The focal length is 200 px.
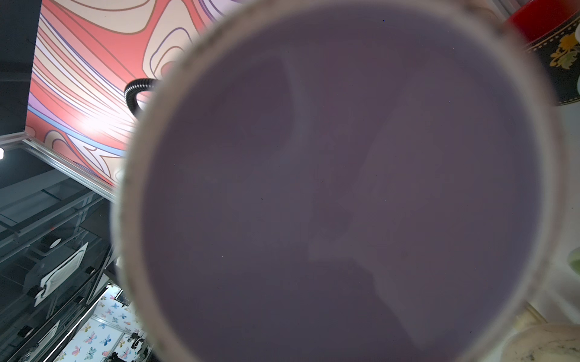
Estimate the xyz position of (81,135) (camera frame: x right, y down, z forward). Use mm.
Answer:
(-610, -130, 627)

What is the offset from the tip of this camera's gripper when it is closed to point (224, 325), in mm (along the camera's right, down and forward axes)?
(-10, -23, -53)

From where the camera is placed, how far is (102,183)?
26.73 inches

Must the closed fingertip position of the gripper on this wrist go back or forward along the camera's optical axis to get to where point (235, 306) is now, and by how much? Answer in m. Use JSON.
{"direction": "back", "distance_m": 0.053}

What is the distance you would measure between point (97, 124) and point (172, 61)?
0.309m

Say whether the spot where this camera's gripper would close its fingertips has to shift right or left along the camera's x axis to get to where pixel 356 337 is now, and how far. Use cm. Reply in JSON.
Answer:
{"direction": "right", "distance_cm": 2.1}

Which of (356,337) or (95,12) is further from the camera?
(95,12)

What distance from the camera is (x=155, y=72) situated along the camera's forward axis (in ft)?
1.793

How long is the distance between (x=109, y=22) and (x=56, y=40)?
0.527ft

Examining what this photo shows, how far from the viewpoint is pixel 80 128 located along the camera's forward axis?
0.619 meters

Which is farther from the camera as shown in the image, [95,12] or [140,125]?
[95,12]

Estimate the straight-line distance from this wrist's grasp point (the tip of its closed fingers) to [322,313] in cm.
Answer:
5.5

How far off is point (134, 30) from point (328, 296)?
70.5cm

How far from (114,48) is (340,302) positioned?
2.422ft

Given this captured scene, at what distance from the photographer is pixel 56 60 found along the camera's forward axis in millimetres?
547

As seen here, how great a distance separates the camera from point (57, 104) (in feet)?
1.949

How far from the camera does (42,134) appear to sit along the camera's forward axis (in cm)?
63.5

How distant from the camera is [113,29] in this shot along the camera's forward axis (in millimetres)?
511

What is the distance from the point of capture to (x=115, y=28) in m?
0.511

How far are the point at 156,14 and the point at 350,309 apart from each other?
684mm

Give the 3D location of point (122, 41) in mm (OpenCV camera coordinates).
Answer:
(-400, -335, 520)

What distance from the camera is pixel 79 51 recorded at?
53.5 centimetres

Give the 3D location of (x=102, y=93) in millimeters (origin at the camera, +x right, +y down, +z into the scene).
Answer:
(-497, -232, 573)

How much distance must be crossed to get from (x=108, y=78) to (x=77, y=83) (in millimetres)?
95
